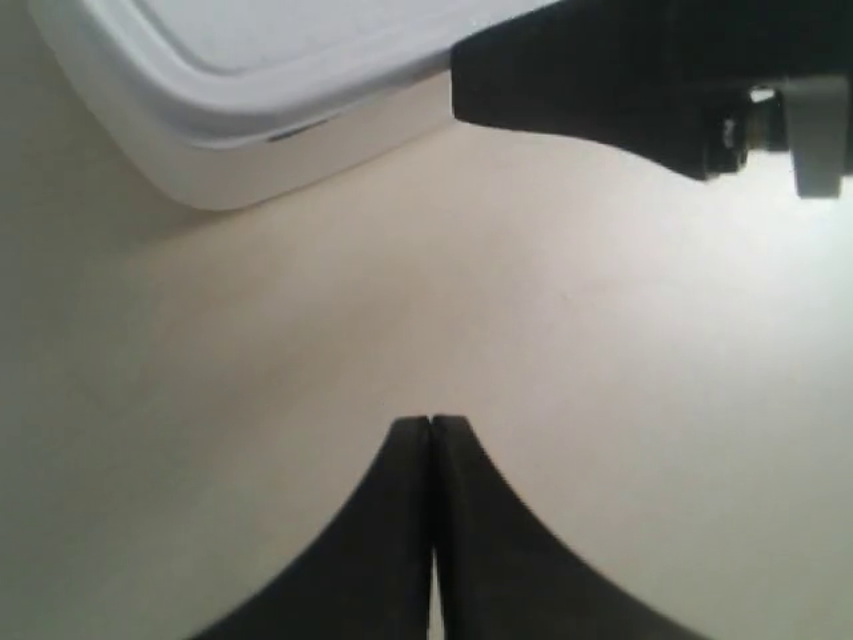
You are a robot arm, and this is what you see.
To line the gripper up with the white container seen at column 225, row 94, it should move 4.1 centimeters left and 6.2 centimeters up.
The forward distance from the fingertips along the tool axis to the white container seen at column 225, row 94 is 3.5 centimeters.
